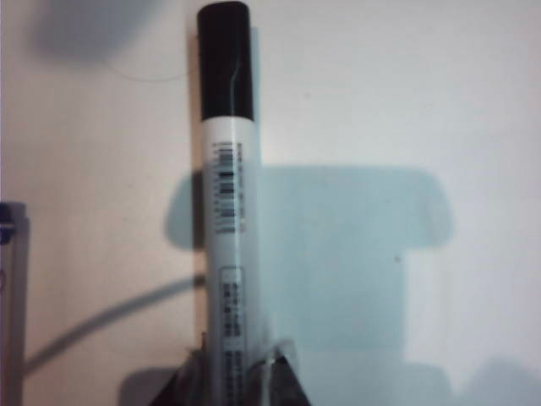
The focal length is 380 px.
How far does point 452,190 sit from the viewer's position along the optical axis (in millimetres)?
118

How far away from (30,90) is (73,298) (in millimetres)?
63

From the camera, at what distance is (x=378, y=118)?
0.391 ft

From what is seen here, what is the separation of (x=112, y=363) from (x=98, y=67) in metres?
0.088

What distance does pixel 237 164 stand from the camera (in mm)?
99

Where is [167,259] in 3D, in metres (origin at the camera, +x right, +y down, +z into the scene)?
(-0.032, 0.017, 0.115)

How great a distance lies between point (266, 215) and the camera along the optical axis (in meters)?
0.116

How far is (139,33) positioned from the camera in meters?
0.118

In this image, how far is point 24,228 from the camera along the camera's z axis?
114 mm

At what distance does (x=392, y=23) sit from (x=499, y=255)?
7.9 cm

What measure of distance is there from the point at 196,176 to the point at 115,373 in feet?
0.203

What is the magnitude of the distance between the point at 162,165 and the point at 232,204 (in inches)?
1.25

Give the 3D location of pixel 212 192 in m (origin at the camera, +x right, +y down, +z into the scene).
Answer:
(-0.016, -0.002, 0.099)

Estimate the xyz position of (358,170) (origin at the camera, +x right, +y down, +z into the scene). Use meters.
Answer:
(0.026, -0.010, 0.118)

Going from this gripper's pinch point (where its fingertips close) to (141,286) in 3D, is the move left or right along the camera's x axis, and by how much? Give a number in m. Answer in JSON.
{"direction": "left", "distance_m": 0.031}

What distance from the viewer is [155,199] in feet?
0.379

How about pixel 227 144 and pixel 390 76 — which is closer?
pixel 227 144

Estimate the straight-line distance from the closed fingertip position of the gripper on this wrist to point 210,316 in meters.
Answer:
0.011

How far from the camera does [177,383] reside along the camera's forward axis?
81 millimetres

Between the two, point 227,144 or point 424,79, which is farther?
point 424,79

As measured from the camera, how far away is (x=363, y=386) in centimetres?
11.4

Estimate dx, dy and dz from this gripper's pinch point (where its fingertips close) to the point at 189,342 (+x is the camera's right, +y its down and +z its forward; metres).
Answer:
(-0.016, 0.004, 0.018)

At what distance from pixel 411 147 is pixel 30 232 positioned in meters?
0.117
